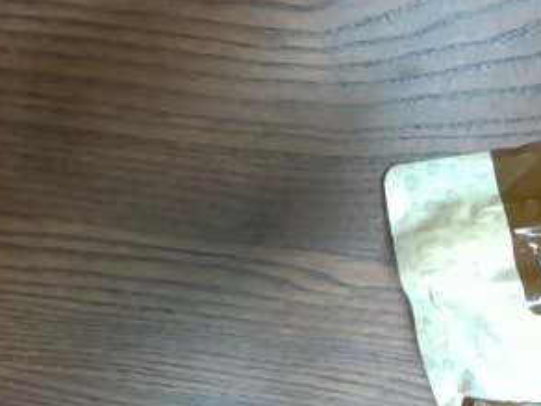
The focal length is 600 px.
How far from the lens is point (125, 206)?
9.85 inches

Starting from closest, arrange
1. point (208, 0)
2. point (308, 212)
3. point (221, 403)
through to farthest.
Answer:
1. point (208, 0)
2. point (308, 212)
3. point (221, 403)

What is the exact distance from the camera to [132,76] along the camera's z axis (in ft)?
0.777

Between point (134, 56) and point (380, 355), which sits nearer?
point (134, 56)

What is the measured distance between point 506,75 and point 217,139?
0.118 m

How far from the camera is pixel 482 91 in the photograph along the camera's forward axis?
235mm

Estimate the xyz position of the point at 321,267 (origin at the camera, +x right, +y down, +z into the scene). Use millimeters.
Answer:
(22, 27, 255)

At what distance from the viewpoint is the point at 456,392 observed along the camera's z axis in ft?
0.877

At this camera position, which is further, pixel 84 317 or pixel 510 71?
pixel 84 317

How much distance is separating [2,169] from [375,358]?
0.576ft

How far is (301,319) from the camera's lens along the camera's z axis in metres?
0.261

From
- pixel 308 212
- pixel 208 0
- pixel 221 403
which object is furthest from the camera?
pixel 221 403

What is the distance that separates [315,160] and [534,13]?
10.3 cm

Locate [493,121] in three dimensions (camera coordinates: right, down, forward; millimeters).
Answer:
(90, -33, 237)

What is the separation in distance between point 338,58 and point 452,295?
4.35 inches

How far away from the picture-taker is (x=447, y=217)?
24.8 cm

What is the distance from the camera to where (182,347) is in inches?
10.46

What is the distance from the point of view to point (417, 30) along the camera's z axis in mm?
229

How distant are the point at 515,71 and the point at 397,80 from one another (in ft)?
0.155

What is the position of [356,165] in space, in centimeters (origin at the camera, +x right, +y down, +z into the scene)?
(3.5, -1.5, 24.4)

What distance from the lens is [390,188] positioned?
24.5 cm

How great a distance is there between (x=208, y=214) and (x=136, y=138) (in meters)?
0.043

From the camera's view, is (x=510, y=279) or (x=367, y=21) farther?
(x=510, y=279)
